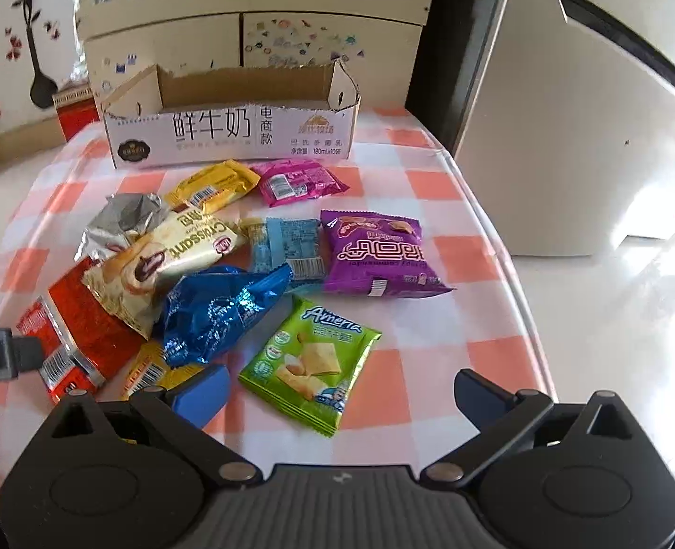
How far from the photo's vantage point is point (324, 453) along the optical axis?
197 mm

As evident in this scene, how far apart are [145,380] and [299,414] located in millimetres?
105

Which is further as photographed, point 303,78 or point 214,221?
point 303,78

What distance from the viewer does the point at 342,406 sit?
0.21m

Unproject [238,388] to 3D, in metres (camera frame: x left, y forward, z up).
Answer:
(0.065, 0.216, -0.074)

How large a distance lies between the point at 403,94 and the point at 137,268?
48.3 cm

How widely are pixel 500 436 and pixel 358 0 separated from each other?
52.8 cm

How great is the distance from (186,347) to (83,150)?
1.340 ft

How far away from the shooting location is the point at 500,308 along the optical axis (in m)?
0.28

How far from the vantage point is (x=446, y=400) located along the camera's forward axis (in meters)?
0.23

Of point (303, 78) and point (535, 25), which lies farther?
point (303, 78)

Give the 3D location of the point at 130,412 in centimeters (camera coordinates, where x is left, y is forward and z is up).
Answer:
(5.5, 7.6, -3.6)

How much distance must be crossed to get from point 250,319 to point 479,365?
0.17 m

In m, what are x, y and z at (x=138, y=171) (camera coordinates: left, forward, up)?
(0.232, 0.351, 0.122)

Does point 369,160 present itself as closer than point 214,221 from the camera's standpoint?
No

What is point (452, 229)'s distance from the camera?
1.080 feet

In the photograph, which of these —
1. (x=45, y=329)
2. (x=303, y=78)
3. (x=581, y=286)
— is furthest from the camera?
(x=581, y=286)

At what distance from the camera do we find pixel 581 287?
70.5 cm

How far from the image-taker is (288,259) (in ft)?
0.85

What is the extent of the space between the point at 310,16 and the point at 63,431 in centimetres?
52.6

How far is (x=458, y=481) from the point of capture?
52 millimetres

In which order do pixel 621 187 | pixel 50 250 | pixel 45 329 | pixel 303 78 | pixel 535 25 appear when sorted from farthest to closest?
pixel 621 187, pixel 303 78, pixel 535 25, pixel 50 250, pixel 45 329

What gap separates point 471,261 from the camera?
30.5 cm
